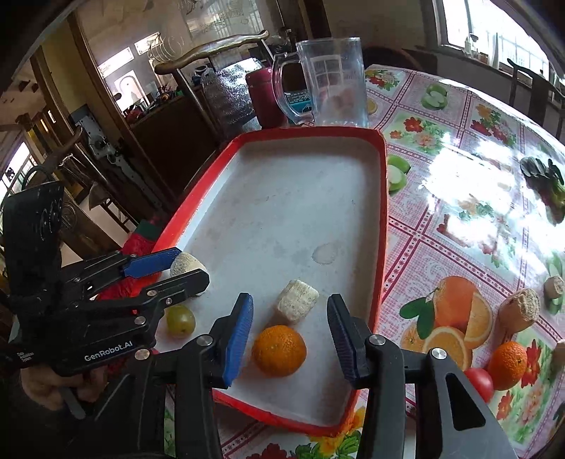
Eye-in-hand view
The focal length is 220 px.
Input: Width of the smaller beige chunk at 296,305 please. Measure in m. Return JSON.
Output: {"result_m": 0.023}
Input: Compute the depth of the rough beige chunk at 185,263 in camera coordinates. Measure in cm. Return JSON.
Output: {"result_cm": 16.8}
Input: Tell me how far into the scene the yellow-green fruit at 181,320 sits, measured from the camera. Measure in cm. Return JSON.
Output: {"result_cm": 14.9}
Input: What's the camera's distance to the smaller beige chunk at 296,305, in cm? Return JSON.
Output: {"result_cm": 13.7}
